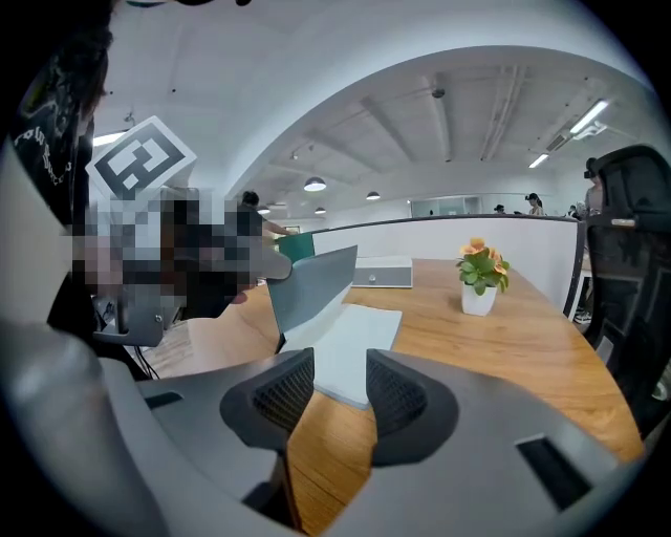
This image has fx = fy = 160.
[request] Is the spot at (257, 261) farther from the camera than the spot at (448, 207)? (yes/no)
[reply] No
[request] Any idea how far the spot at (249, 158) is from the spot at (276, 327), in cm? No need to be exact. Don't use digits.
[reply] Two hundred seventy-five centimetres
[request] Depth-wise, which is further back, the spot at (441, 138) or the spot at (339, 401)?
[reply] The spot at (441, 138)
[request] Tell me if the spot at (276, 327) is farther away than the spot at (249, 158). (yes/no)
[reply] No
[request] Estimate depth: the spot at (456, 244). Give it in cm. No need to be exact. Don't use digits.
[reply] Seventy-five centimetres
